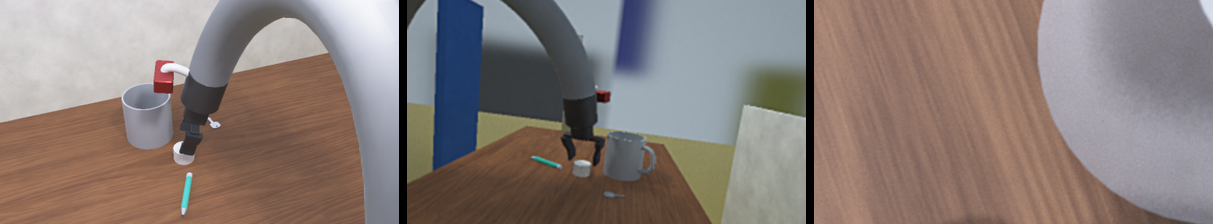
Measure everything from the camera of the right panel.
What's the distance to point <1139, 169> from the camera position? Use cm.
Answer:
13.1 cm
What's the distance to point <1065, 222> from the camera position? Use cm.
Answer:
16.2 cm
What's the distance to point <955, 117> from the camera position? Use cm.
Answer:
16.2 cm
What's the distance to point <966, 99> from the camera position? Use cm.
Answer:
16.3 cm
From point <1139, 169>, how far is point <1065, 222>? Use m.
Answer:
0.037 m
